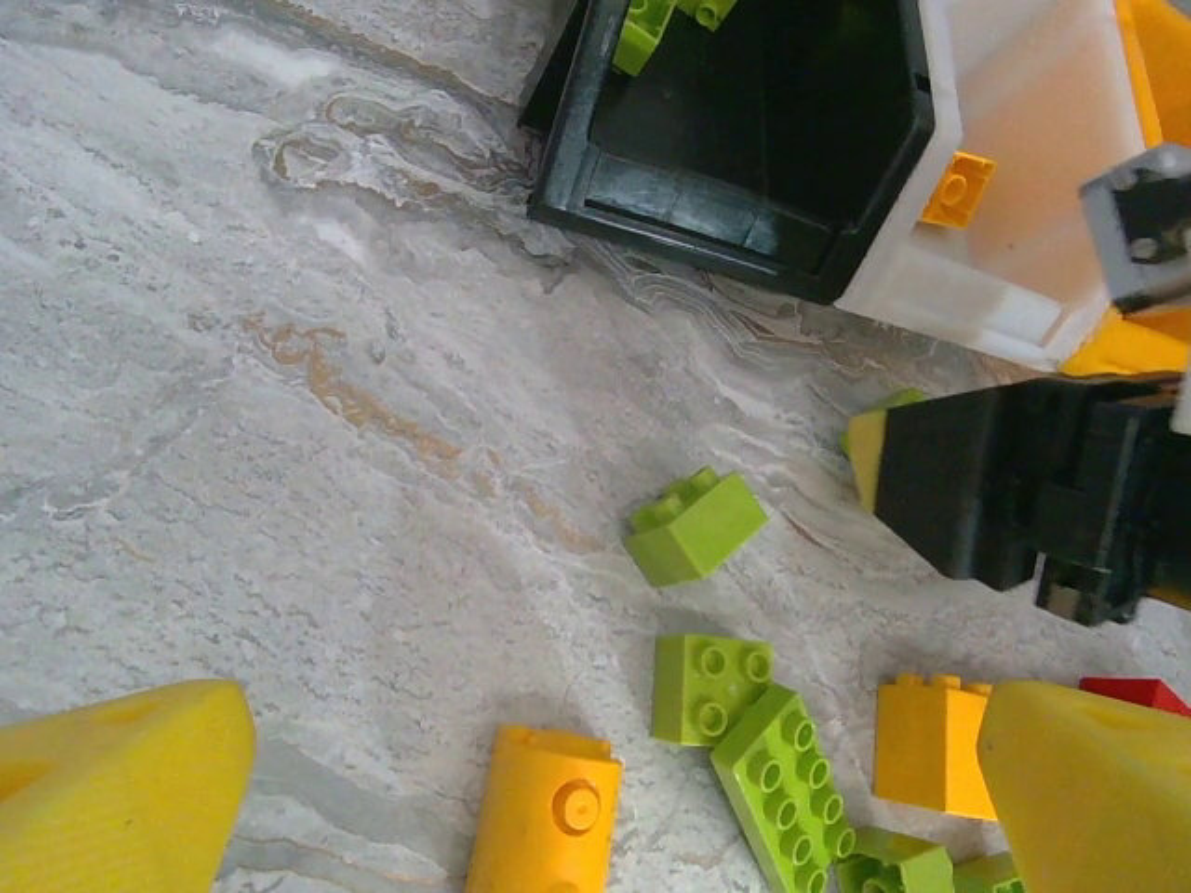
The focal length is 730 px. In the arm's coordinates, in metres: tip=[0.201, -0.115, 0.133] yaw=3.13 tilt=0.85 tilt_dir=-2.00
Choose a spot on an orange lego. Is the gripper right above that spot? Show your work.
Orange lego: at (544, 841)
Where the gripper would land: (424, 700)
Error right in the picture ~ 0.026 m
Error up in the picture ~ -0.033 m
Picture right, in the arm's axes = (cos(yaw), sin(yaw)) = (cos(3.13), sin(3.13)) = (-1.000, 0.012)
Picture up, in the arm's axes = (-sin(yaw), cos(yaw)) = (-0.012, -1.000)
Move = error right * picture right + error up * picture up = 0.026 * (-1.000, 0.012) + (-0.033) * (-0.012, -1.000) = (-0.026, 0.033) m
Goal = tip + move = (0.201, -0.115) + (-0.026, 0.033) = (0.175, -0.082) m
Distance to move = sqrt((-0.026)**2 + 0.033**2) = 0.042 m
Lined up (within 0.02 m)? 0.042 >= 0.02, so no
